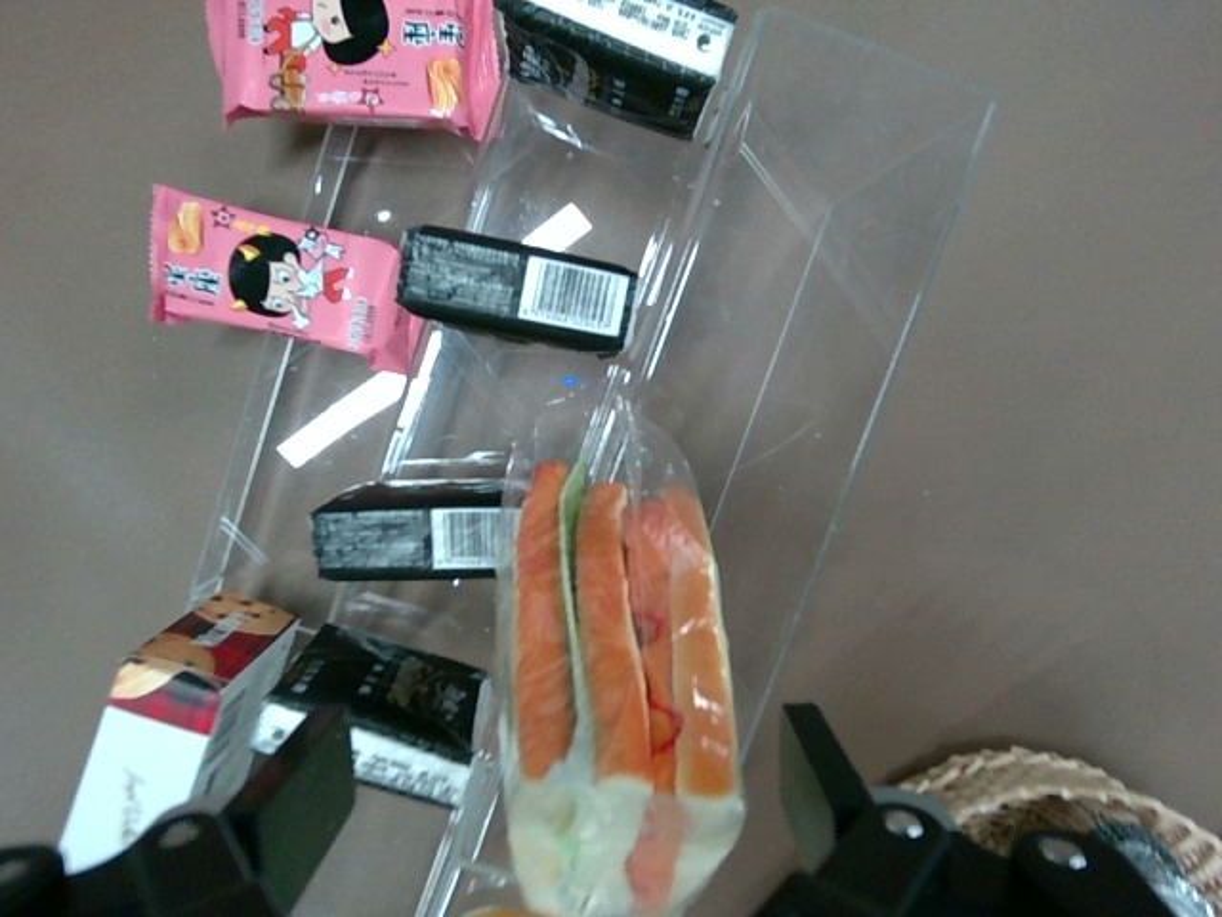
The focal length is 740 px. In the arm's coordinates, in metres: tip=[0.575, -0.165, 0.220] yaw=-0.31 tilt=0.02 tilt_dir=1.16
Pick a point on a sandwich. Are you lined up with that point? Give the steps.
Sandwich: at (623, 631)
Where the gripper would land: (573, 712)
Offset right in the picture: about 0.010 m
Offset up in the picture: about 0.014 m
Picture right, in the arm's axes = (cos(yaw), sin(yaw)) = (cos(-0.31), sin(-0.31)) = (0.952, -0.305)
Picture up, in the arm's axes = (-sin(yaw), cos(yaw)) = (0.305, 0.952)
Move = offset right * picture right + offset up * picture up = 0.010 * (0.952, -0.305) + 0.014 * (0.305, 0.952) = (0.014, 0.010) m
New position = tip + move = (0.575, -0.165) + (0.014, 0.010) = (0.589, -0.155) m
Distance to move = sqrt(0.014^2 + 0.010^2) = 0.017 m
Lined up (within 0.02 m)? 0.017 < 0.02, so yes
